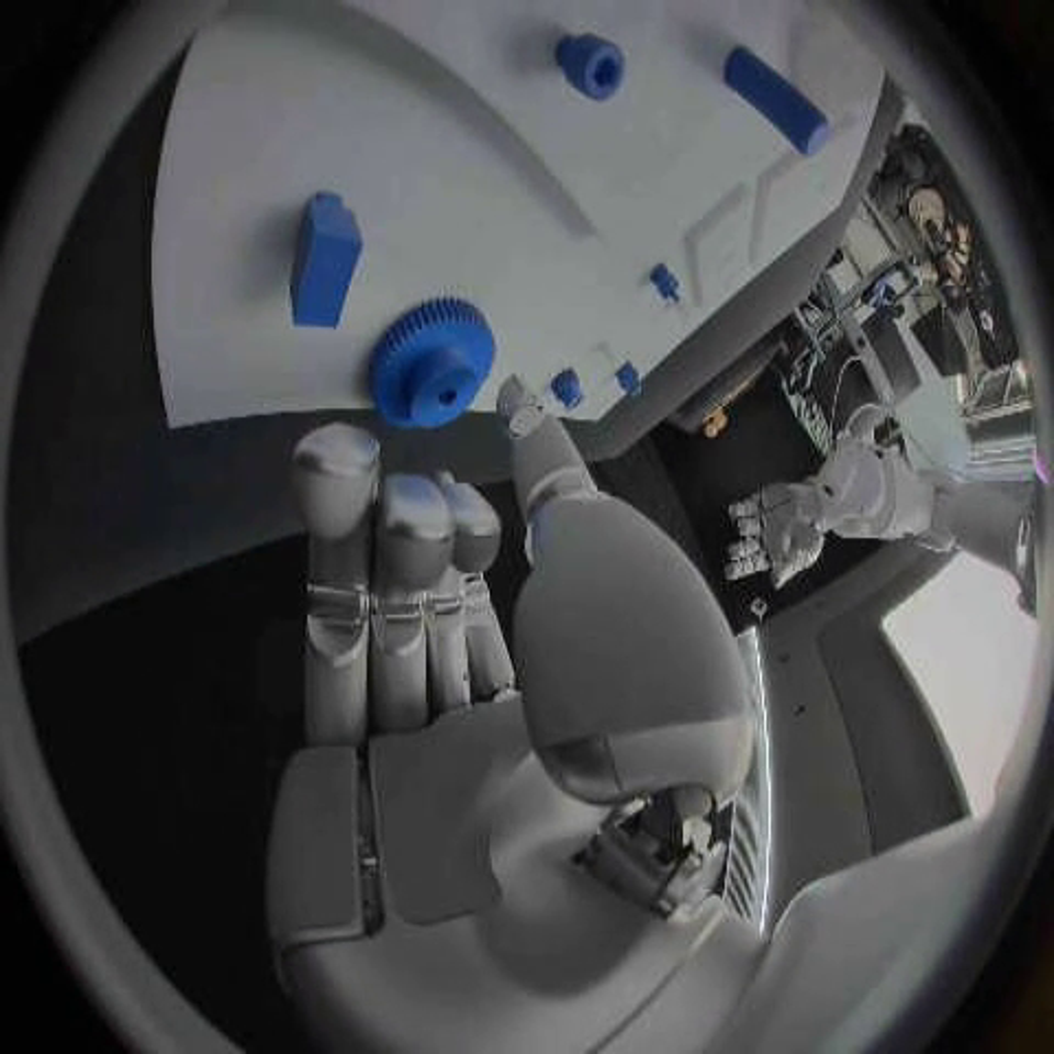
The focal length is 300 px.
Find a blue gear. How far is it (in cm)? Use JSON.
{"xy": [429, 363], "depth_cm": 11.0}
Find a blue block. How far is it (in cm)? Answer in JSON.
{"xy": [328, 242], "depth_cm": 4.4}
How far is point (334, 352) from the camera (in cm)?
9.4
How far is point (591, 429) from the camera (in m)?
0.41
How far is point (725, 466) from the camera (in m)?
2.36
